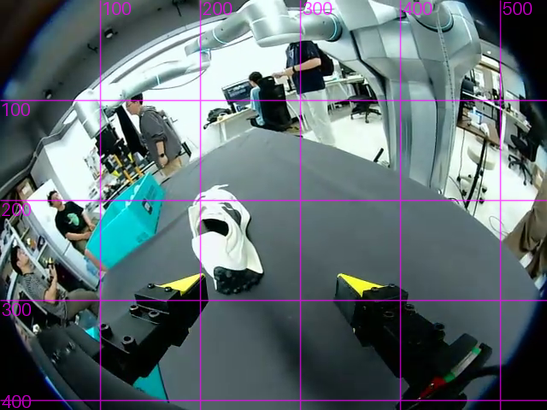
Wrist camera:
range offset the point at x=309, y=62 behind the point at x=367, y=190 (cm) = 92.4
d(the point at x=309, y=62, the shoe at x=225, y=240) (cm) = 182.3
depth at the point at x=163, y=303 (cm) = 6.1
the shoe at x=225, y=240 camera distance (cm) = 24.6
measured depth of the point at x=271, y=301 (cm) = 25.0
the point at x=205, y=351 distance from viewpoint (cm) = 20.4
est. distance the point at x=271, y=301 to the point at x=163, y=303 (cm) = 21.8
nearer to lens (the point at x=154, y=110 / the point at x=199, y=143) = point at x=154, y=110
